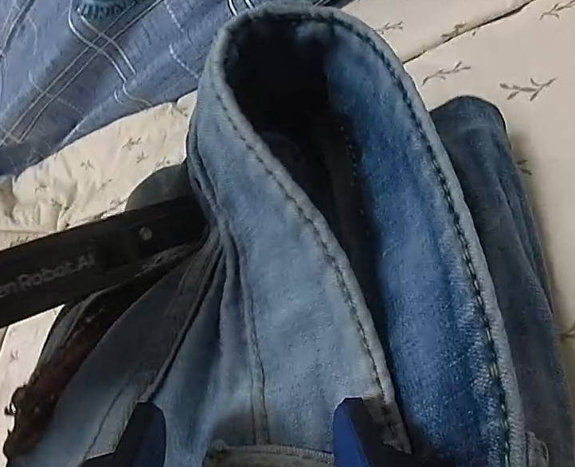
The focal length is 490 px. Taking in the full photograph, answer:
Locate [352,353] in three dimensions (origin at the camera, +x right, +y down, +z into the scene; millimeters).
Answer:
(16, 28, 113)

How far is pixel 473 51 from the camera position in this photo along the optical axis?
22.9cm

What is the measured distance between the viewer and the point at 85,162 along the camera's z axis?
49.8 centimetres

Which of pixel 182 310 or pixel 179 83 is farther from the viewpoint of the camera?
pixel 179 83

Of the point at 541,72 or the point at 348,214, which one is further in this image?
the point at 541,72

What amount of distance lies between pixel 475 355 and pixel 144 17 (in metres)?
0.43

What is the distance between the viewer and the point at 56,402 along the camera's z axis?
0.14m

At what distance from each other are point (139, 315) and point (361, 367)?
0.08 meters

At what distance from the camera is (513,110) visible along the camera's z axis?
7.46 inches

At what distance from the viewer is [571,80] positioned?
0.17 m

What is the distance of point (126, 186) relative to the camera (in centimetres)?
43.1

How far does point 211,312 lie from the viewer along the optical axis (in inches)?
5.75

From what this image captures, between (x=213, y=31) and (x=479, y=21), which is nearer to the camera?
(x=479, y=21)

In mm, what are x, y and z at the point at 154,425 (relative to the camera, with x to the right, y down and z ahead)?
(-30, 44, 103)

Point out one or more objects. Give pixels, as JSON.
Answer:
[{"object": "jeans", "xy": [317, 201]}]

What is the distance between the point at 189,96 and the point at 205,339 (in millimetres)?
343

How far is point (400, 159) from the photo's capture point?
131 mm

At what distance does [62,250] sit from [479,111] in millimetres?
144
